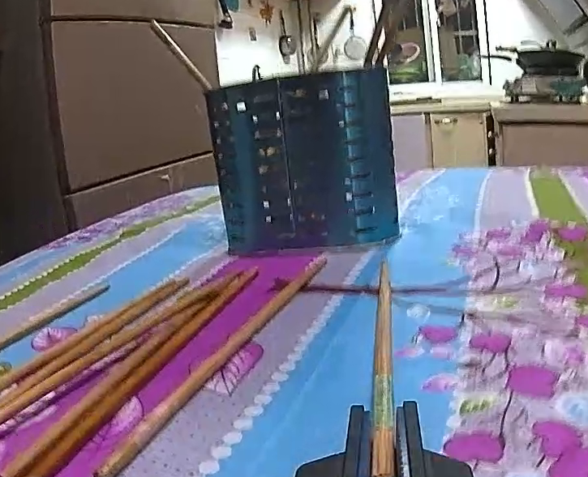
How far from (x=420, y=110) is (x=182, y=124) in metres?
2.07

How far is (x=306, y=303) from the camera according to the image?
292 millimetres

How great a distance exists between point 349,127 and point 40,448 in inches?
11.55

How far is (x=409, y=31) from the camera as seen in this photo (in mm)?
3349

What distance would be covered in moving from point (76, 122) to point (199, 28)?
0.49 meters

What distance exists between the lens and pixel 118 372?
22.9cm

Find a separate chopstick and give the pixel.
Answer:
(382,352)

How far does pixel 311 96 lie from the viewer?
0.36 meters

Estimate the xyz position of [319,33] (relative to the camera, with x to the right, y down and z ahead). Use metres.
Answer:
(0.144, -1.488, 3.415)

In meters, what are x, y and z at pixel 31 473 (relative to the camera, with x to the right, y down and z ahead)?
(-0.104, 0.084, 0.156)

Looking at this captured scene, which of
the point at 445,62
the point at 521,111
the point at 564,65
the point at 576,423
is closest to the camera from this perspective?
the point at 576,423

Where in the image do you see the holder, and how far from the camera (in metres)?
[305, 162], 0.379 metres

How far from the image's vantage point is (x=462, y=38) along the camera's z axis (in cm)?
324.5

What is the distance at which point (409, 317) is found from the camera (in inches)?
9.91

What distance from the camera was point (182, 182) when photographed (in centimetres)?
120.4

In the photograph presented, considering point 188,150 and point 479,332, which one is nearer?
point 479,332

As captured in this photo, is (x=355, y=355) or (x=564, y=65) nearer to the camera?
(x=355, y=355)

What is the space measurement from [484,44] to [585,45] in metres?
1.14

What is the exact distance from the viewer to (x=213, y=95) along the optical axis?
38.9 centimetres

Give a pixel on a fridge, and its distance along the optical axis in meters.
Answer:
(114, 44), 0.983 meters
